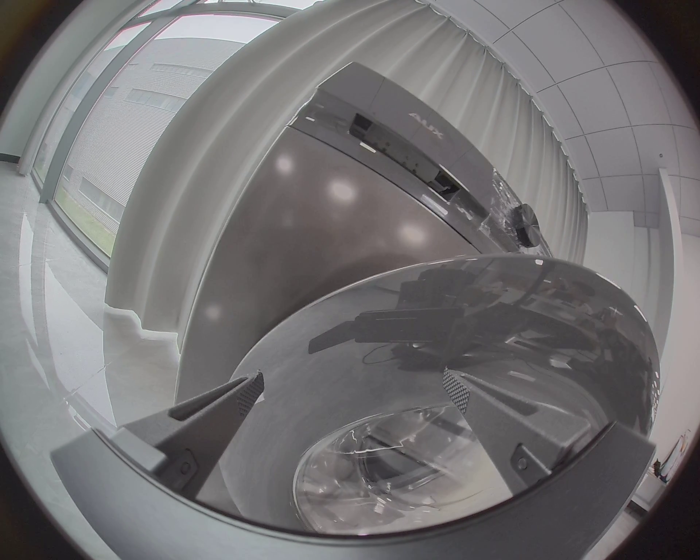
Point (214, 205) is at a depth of 57.8 centimeters.
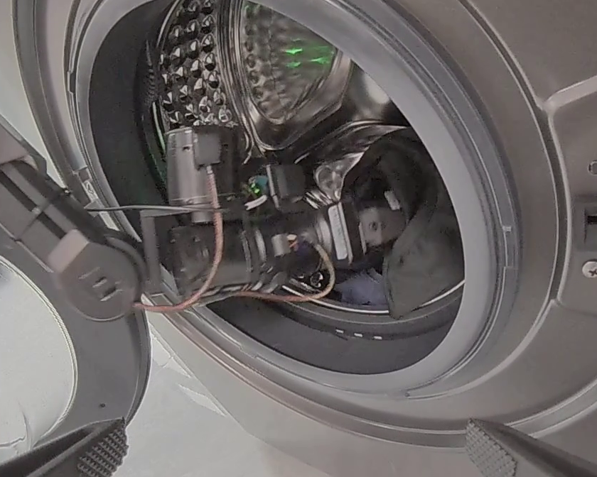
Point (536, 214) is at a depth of 12.0 centimeters.
